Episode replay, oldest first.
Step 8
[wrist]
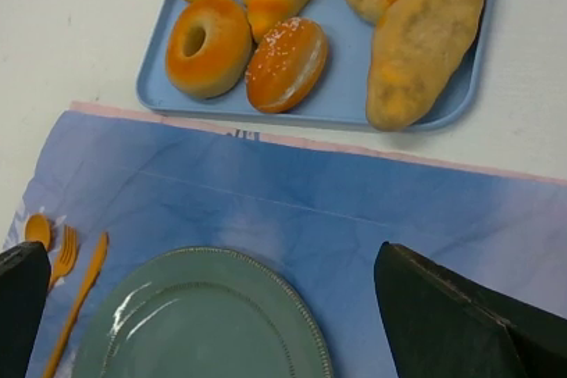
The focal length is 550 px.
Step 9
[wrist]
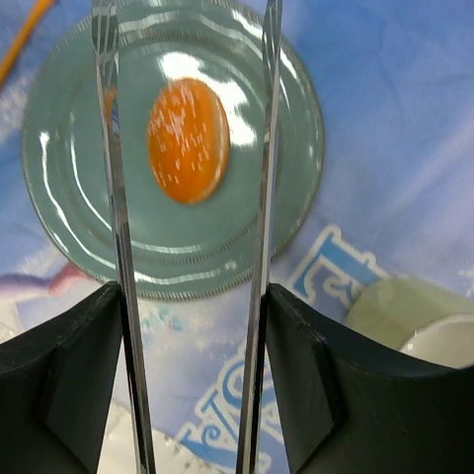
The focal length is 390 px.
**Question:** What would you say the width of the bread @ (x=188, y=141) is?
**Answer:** For the bread @ (x=188, y=141), the width is 5.5 cm.

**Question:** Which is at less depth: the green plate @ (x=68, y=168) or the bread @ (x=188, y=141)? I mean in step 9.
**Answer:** In the comparison between the green plate @ (x=68, y=168) and the bread @ (x=188, y=141), the closer to the camera is the bread.

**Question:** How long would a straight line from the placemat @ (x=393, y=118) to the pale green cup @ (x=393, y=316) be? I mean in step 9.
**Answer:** The straight-line distance between the placemat @ (x=393, y=118) and the pale green cup @ (x=393, y=316) is 13.9 cm.

